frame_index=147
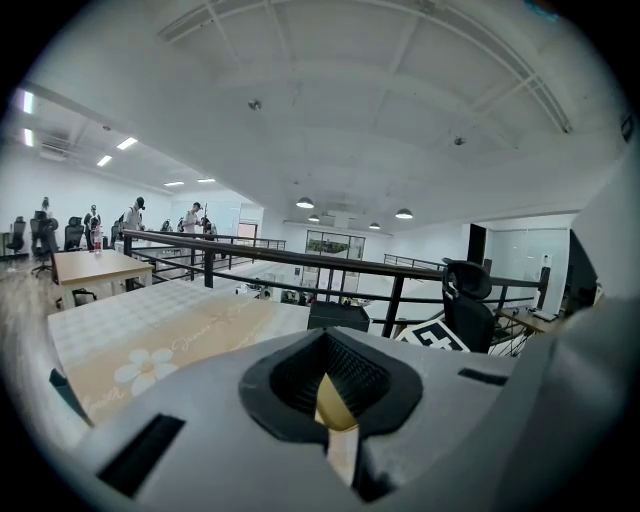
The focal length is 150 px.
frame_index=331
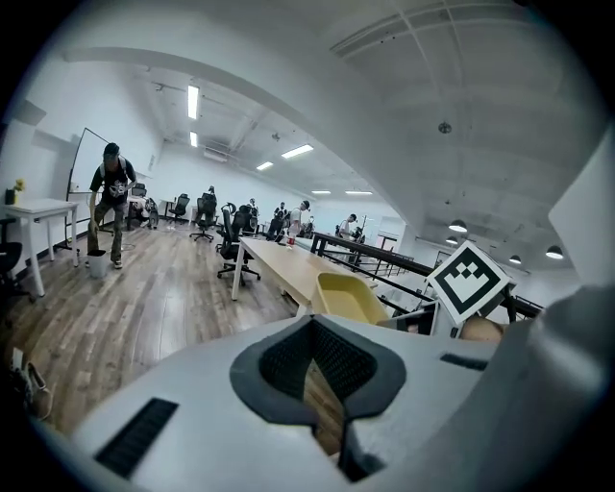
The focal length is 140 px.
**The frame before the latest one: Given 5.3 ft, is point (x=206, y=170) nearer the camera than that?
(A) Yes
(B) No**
B

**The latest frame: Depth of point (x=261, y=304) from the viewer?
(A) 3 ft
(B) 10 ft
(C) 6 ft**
C

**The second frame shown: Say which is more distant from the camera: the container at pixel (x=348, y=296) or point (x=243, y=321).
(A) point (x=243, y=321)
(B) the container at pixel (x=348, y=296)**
A

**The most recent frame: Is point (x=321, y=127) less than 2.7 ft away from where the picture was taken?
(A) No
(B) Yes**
A

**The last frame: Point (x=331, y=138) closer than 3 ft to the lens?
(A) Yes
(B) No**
B

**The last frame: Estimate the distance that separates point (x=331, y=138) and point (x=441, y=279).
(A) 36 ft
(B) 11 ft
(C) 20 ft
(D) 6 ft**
D

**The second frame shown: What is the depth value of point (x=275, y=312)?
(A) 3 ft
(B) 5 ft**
B

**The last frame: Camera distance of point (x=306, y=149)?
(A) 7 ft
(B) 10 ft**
B

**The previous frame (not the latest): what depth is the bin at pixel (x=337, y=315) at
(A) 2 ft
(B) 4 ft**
A

